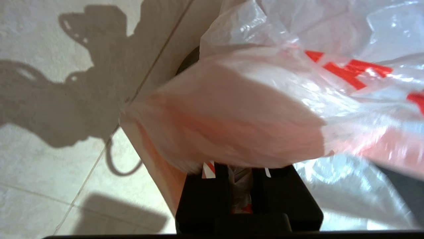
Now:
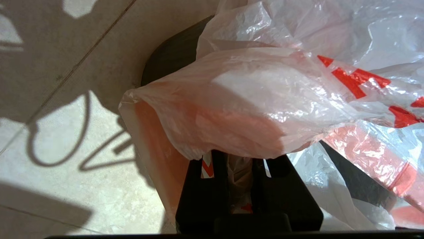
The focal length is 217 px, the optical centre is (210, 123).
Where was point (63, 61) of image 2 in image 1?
[129, 85]
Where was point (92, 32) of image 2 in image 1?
[150, 54]
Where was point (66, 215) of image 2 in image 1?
[145, 221]
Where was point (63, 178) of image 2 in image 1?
[139, 188]
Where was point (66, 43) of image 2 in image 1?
[130, 69]
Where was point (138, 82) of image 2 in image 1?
hidden
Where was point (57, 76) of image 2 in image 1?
[126, 98]
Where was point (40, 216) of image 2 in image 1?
[126, 221]
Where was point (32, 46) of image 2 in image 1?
[105, 76]
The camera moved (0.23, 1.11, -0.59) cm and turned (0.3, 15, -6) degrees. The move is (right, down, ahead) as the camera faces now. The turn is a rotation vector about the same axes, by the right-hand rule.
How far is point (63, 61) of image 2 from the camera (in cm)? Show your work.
Same point in image 1: (129, 85)
Lens distortion: small
Without the rotation = (129, 85) rotated by (-0.3, -15, 6) degrees = (61, 68)
Shift in y = 68 − 61 = 7 px, too small to triangulate
Estimated depth ≈ 30.3 cm
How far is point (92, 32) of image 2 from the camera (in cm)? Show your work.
Same point in image 1: (150, 54)
Lens distortion: small
Without the rotation = (150, 54) rotated by (-0.3, -15, 6) degrees = (92, 38)
Shift in y = 38 − 32 = 6 px, too small to triangulate
Estimated depth ≈ 31.1 cm
